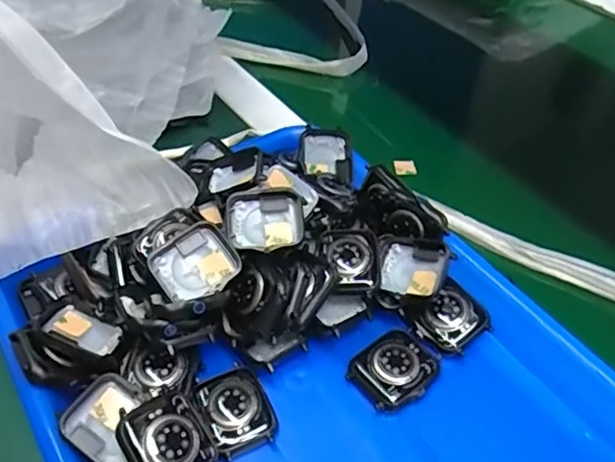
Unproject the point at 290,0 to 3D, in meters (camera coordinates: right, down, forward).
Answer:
(-0.019, -0.255, 0.652)

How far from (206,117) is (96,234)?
17.3 centimetres

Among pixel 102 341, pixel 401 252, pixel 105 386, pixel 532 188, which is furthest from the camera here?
pixel 532 188

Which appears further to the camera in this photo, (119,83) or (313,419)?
(119,83)

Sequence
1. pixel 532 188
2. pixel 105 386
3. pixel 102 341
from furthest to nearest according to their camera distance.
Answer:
1. pixel 532 188
2. pixel 102 341
3. pixel 105 386

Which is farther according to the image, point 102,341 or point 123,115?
point 123,115

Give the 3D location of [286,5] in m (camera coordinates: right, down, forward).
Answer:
(-0.024, -0.250, 0.656)

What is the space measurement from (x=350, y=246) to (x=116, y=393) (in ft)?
0.479

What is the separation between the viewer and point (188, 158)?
0.391m

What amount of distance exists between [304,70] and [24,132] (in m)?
0.257

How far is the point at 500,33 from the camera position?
2.570 ft

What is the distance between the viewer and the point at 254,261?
0.324 meters

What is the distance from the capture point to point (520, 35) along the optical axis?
0.790 metres

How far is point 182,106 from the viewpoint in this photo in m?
0.447

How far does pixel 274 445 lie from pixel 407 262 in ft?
0.416

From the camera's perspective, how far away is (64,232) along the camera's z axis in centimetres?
32.3

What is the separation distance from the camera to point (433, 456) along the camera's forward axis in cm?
29.6

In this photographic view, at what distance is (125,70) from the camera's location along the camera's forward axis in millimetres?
411

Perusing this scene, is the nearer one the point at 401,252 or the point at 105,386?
the point at 105,386

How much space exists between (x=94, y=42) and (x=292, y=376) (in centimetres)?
23.7

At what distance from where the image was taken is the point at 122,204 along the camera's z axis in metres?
0.343

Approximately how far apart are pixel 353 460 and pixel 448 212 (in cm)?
17.9

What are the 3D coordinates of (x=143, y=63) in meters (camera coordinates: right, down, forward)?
(-0.114, -0.116, 0.408)
